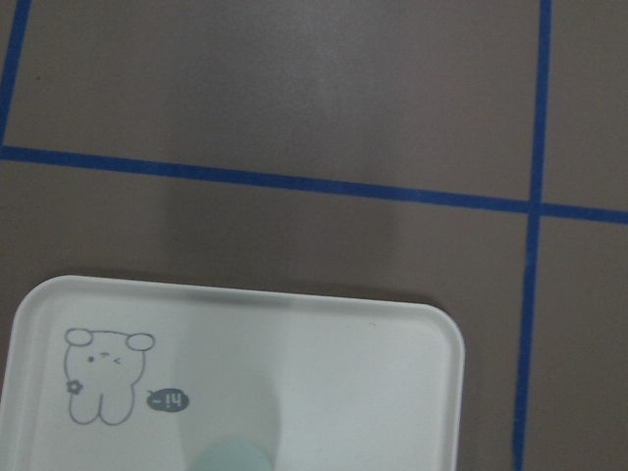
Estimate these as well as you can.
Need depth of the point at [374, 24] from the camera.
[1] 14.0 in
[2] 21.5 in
[1] 14.0 in

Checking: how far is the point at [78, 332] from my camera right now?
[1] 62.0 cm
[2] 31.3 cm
[2] 31.3 cm

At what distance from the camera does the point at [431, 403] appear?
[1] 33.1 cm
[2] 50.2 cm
[1] 33.1 cm

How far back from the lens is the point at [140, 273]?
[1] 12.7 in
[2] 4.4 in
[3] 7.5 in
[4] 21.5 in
[1] 12.7 in

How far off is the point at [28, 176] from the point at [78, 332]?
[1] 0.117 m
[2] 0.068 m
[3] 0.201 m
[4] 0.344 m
[1] 0.117 m

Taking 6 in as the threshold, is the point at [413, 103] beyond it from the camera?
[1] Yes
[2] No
[1] Yes

